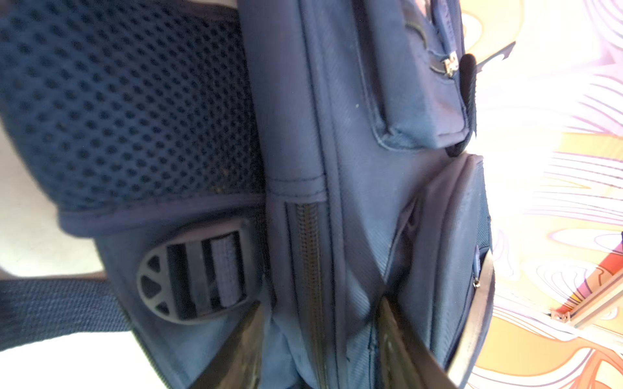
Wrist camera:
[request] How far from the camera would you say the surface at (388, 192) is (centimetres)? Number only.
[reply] 7.9
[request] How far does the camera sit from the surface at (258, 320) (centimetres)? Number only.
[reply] 8.6
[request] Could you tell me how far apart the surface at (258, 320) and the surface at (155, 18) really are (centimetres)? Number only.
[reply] 9.7
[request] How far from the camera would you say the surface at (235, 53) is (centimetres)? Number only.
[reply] 6.8
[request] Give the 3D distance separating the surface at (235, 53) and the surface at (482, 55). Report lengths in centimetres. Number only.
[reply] 48.1
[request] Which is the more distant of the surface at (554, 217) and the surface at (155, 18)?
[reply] surface at (554, 217)
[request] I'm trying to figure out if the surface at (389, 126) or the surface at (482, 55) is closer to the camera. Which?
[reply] surface at (389, 126)
